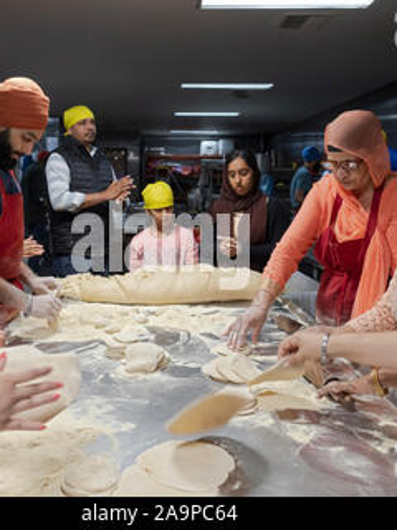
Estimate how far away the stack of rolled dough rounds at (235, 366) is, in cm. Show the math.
Opposite edges: (203, 365), (261, 371)
True size: about 18.9 cm
Size in pixels = sqrt((261 - 203)^2 + (371 - 365)^2) = 58 px
Focal length: about 480 px
Depth = focal length * true size / size in pixels = 480 * 18.9 / 58 = 156.4 cm
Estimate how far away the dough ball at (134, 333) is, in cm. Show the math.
Opposite edges: (113, 338), (149, 331)
True size: about 15.0 cm
Size in pixels = sqrt((149 - 113)^2 + (338 - 331)^2) = 37 px
Depth = focal length * true size / size in pixels = 480 * 15.0 / 37 = 194.6 cm
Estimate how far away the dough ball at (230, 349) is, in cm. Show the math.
Opposite edges: (210, 349), (253, 349)
True size: about 16.5 cm
Size in pixels = 253 - 210 = 43 px
Depth = focal length * true size / size in pixels = 480 * 16.5 / 43 = 184.2 cm
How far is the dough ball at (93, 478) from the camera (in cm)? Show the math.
Opposite edges: (62, 475), (119, 475)
True size: about 11.5 cm
Size in pixels = 119 - 62 = 57 px
Depth = focal length * true size / size in pixels = 480 * 11.5 / 57 = 96.8 cm
